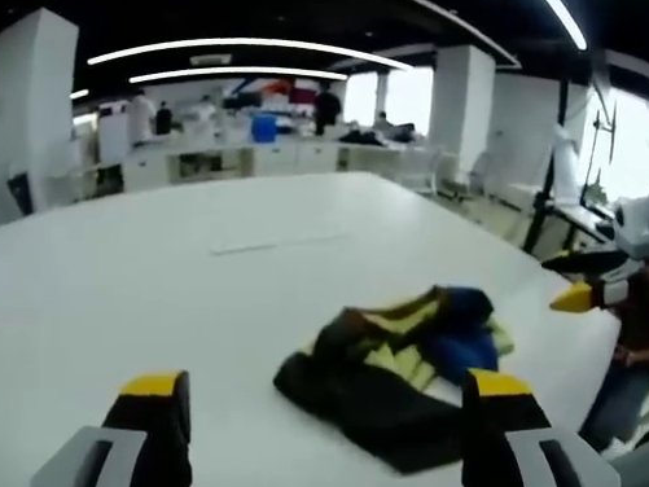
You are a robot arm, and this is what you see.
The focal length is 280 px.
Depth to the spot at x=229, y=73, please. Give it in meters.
5.09

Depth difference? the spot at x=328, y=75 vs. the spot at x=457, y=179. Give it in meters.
2.19

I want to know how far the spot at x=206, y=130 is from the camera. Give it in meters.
1.99

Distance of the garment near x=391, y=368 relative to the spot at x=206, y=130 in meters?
2.29

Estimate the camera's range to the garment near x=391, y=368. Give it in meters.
0.26

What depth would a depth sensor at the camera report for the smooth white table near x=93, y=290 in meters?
0.35

